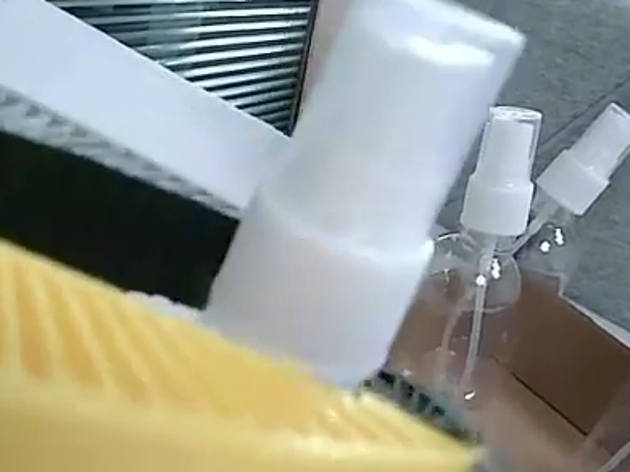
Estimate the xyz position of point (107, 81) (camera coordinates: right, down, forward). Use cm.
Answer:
(-15.5, -11.5, 53.9)

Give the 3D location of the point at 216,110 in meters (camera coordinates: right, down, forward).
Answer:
(-0.075, -0.096, 0.556)

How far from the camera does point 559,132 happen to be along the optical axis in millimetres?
423

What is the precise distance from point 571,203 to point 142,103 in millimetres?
340

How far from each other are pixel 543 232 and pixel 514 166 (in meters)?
0.072

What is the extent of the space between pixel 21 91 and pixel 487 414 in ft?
1.179

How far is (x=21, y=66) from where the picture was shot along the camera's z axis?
51.4cm

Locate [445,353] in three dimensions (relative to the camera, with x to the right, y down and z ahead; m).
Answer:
(0.049, 0.045, 0.276)

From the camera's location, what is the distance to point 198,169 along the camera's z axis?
0.466 metres

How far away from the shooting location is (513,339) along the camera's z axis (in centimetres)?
37.4

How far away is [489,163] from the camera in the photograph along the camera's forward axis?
241 millimetres

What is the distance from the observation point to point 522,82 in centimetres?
43.6

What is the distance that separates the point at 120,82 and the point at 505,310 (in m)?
0.377

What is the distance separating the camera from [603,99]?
0.401 meters

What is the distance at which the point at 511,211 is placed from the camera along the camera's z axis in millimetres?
247

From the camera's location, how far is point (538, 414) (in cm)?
35.8
